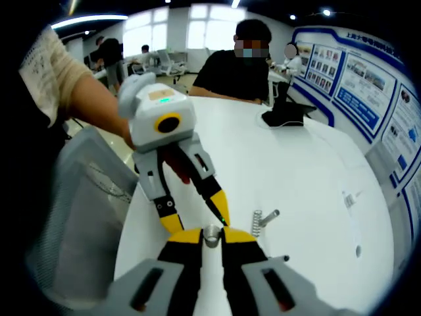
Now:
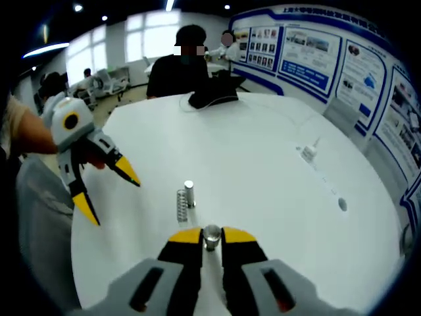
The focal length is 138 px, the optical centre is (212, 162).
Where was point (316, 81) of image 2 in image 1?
[367, 119]
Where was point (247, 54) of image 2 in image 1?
[306, 70]
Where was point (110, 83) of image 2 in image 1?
[168, 65]
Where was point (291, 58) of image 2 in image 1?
[348, 87]
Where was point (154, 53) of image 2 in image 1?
[215, 46]
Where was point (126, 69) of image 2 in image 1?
[185, 55]
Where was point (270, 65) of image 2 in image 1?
[327, 88]
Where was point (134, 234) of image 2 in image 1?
hidden
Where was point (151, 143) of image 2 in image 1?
[229, 152]
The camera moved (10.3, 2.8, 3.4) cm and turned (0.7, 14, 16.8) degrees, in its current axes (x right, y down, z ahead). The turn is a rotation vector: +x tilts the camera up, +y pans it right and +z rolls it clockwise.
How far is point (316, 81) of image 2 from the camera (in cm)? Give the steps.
Match in image 1: (367, 119)
Lens distortion: too large to triangulate
Depth by eye: about 137.0 cm
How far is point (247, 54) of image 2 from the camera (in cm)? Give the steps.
Match in image 1: (306, 70)
Lens distortion: too large to triangulate
Depth by eye: about 267.5 cm
